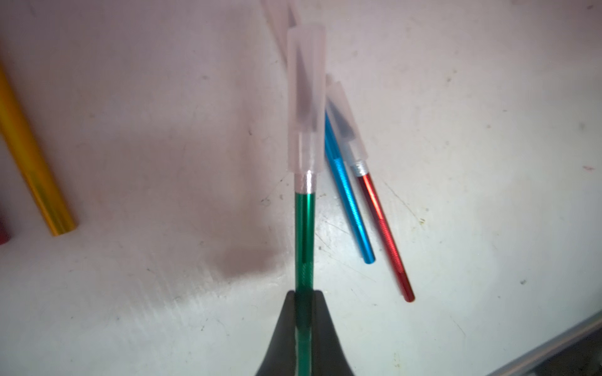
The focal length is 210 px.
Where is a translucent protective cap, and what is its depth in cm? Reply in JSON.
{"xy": [343, 123], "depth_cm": 10.9}
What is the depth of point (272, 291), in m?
0.125
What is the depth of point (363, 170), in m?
0.116
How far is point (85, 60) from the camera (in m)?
0.087
